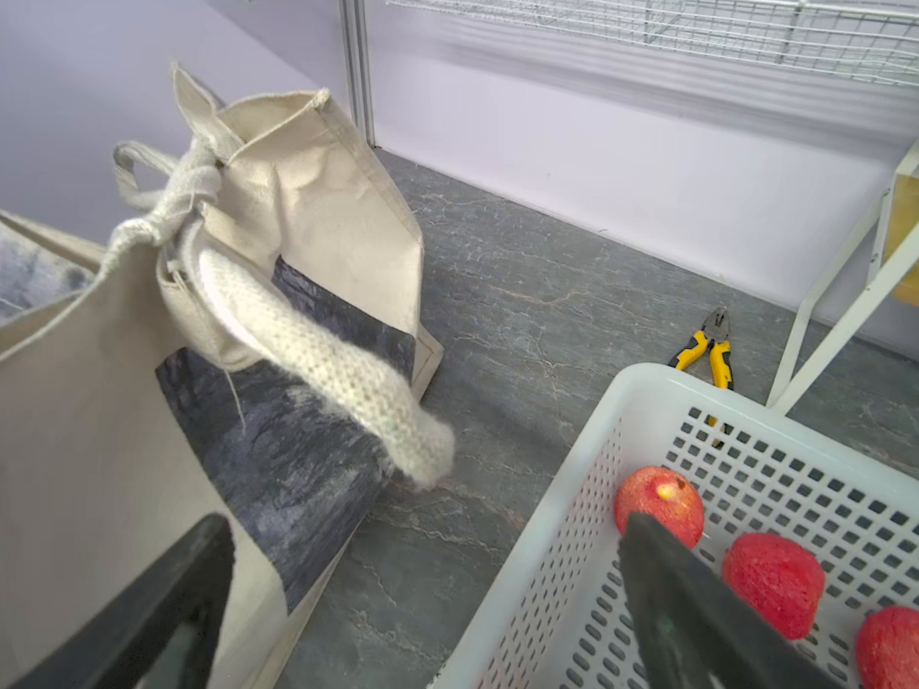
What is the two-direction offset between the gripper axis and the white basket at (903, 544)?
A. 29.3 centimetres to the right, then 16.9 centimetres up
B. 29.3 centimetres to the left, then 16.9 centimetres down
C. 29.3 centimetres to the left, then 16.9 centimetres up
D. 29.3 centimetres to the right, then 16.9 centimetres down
D
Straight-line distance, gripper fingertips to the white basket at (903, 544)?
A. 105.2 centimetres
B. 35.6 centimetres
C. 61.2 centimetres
B
